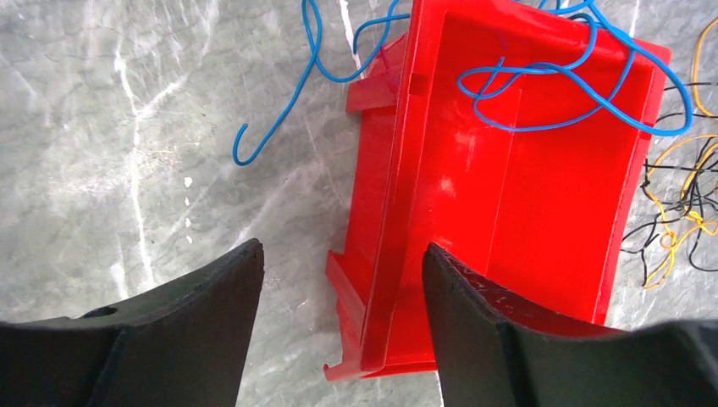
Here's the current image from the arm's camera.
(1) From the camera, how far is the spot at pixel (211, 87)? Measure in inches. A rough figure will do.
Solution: Approximately 7 in.
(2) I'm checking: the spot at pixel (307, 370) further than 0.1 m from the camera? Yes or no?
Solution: yes
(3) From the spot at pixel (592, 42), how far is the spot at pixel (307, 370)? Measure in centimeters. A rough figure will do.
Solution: The distance is about 22 cm.
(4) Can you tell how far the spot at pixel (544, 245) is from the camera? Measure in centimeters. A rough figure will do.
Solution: Looks like 20 cm.
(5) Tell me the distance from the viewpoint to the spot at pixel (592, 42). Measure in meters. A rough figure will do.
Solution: Roughly 0.14 m.
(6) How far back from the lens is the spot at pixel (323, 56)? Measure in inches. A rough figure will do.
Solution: The camera is 7 in from the spot at pixel (323, 56).
